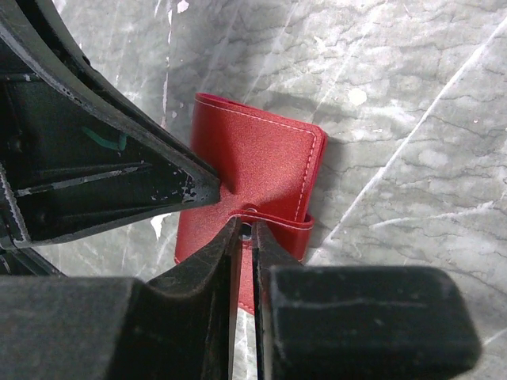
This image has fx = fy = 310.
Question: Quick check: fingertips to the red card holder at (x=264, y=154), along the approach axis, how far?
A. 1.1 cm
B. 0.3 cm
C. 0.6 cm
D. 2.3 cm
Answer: D.

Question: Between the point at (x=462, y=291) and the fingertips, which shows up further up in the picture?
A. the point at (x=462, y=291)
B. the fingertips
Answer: B.

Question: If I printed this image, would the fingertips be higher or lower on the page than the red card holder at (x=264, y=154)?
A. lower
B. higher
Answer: A.

